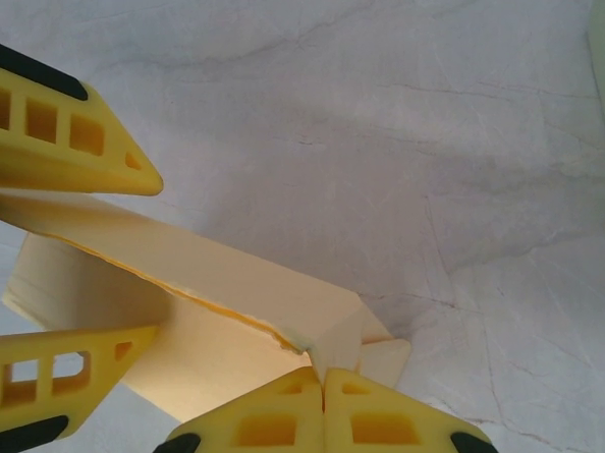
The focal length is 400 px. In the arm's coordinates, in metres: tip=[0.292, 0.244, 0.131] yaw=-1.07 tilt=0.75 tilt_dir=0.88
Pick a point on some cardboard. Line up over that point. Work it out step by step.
Cardboard: at (243, 320)
Spot straight below the gripper: (391, 361)
Offset right in the image: about -0.015 m
Offset up in the image: about 0.016 m
Image right, in the arm's axes = (cos(yaw), sin(yaw)) = (cos(-1.07), sin(-1.07)) = (0.480, -0.877)
Image up, in the arm's axes = (-sin(yaw), cos(yaw)) = (0.877, 0.480)
Move = offset right * image right + offset up * image up = -0.015 * (0.480, -0.877) + 0.016 * (0.877, 0.480) = (0.007, 0.021) m
Goal = tip + move = (0.292, 0.244) + (0.007, 0.021) = (0.299, 0.265) m
Length of the move = sqrt(0.007^2 + 0.021^2) = 0.022 m
Lined up already (within 0.02 m)? 0.022 >= 0.02, so no
